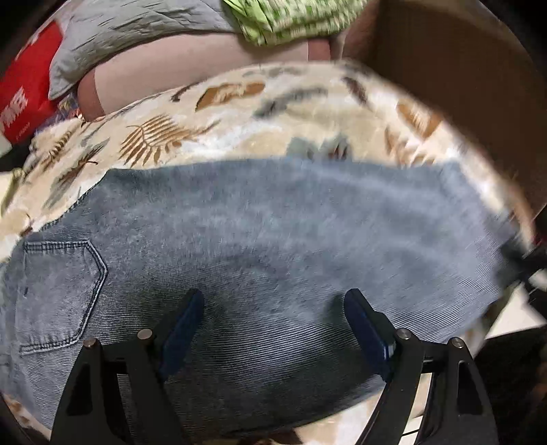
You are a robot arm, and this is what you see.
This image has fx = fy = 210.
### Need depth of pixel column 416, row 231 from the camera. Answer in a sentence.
Pixel column 416, row 231 is at a depth of 141 millimetres.

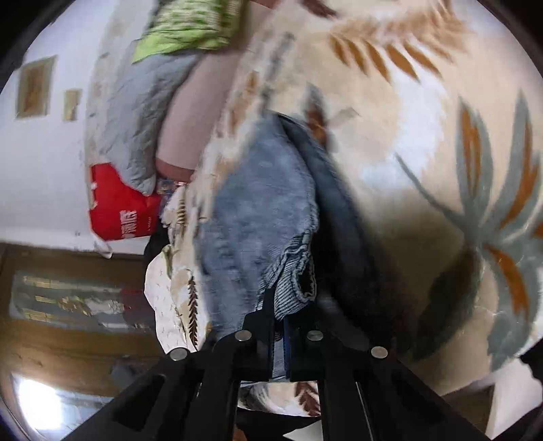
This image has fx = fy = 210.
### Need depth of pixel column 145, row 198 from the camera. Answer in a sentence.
Pixel column 145, row 198 is at a depth of 741 millimetres.

